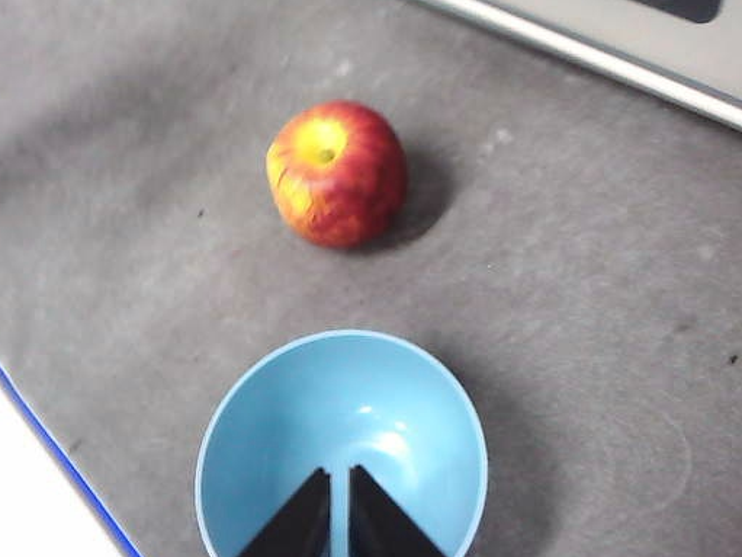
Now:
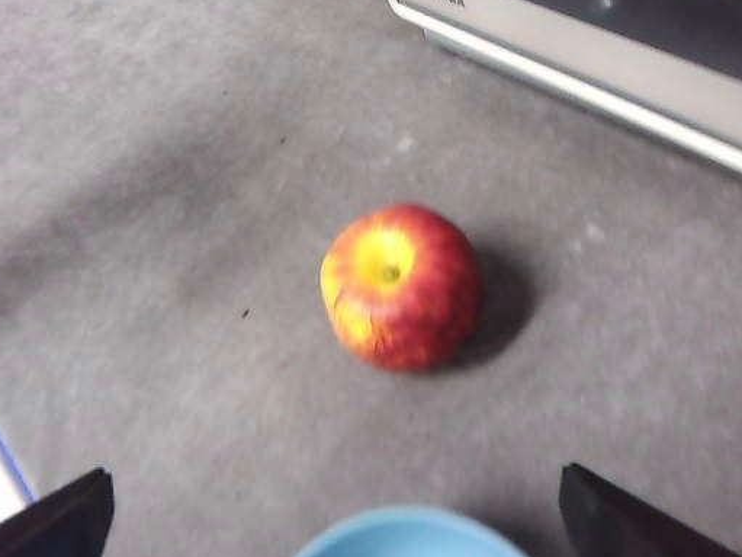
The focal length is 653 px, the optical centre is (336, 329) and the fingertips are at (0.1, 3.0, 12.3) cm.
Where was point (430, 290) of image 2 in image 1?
[359, 164]
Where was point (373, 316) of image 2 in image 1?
[312, 188]
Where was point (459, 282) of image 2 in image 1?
[385, 161]
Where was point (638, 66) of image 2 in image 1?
out of view
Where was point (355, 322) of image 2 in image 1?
[295, 194]
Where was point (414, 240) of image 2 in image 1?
[347, 126]
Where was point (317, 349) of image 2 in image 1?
[265, 240]
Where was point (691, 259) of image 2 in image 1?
[581, 153]
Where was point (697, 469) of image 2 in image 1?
[579, 312]
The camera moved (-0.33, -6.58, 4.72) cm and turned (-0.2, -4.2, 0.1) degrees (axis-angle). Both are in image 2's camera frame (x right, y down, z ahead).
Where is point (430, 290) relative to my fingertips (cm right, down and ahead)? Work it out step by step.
Same point in image 1: (359, 164)
Lens distortion: small
Corrected for the turn = (359, 164) rotated by (0.2, 4.2, -0.1) degrees = (407, 161)
Disparity in y = 161 - 290 = -129 px
Pixels from centre = 161 - 329 = -168 px
Depth = (focal length * move down - pixels from centre * move ahead) / disparity = (653 * (-6.58) - (-168) * 4.72) / (-129) = (-4296.74 - (-792.96)) / (-129) = -3503.78 / (-129) = 27.2 cm
Right of the camera = (x - centre x) * depth / focal length = (430 - 336) * 27.2 / 653 = 3.9 cm
Down from the camera = (y - centre y) * depth / focal length = (290 - 329) * 27.2 / 653 = -1.6 cm
From the fingertips = (right, down, depth) - fingertips = (3.9, -1.6, 27.2) - (0.1, 3.0, 12.3) = (3.8, -4.6, 14.9) cm
Would the fingertips close on that exact spot? no
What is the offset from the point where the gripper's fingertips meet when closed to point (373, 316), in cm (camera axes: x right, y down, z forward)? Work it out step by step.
Same point in image 1: (312, 188)
Lens distortion: small
Corrected for the turn = (312, 188) rotated by (0.2, 4.2, -0.1) degrees = (360, 186)
Disparity in y = 186 - 316 = -130 px
Pixels from centre = 186 - 329 = -143 px
Depth = (focal length * move down - pixels from centre * move ahead) / disparity = (653 * (-6.58) - (-143) * 4.72) / (-130) = (-4296.74 - (-674.96)) / (-130) = -3621.78 / (-130) = 27.9 cm
Right of the camera = (x - centre x) * depth / focal length = (373 - 336) * 27.9 / 653 = 1.6 cm
Down from the camera = (y - centre y) * depth / focal length = (316 - 329) * 27.9 / 653 = -0.6 cm
From the fingertips = (right, down, depth) - fingertips = (1.6, -0.6, 27.9) - (0.1, 3.0, 12.3) = (1.5, -3.6, 15.6) cm
Would the fingertips close on that exact spot? no
